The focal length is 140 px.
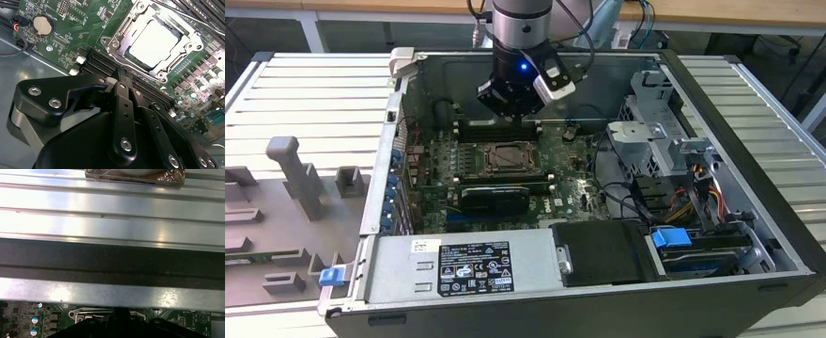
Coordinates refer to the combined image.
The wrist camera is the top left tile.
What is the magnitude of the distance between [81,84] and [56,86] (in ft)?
0.06

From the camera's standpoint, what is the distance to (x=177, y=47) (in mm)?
154

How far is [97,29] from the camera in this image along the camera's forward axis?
156 mm

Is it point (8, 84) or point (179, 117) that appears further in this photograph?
point (179, 117)

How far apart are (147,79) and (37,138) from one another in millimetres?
152

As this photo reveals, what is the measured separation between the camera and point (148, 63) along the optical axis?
0.17 meters

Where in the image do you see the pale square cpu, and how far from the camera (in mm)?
(154,42), 151 mm

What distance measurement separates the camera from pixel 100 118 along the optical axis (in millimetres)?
80

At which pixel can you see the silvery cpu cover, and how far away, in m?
[138,16], 0.139 m

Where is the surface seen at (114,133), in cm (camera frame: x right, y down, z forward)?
(0.2, 2.3, 6.6)

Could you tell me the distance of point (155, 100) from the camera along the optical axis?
204mm

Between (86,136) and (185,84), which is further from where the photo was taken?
(185,84)

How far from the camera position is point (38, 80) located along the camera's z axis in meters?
0.08

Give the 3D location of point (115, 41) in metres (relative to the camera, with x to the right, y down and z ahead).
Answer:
(0.004, -0.047, 0.156)

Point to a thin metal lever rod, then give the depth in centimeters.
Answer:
[191, 17], 14.0 centimeters

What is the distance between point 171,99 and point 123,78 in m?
0.10

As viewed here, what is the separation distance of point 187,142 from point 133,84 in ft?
0.36

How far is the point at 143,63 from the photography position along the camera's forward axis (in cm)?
17.1

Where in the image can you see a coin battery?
(43, 25)

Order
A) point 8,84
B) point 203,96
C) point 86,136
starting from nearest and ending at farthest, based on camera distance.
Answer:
point 86,136
point 8,84
point 203,96

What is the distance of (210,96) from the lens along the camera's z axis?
195mm
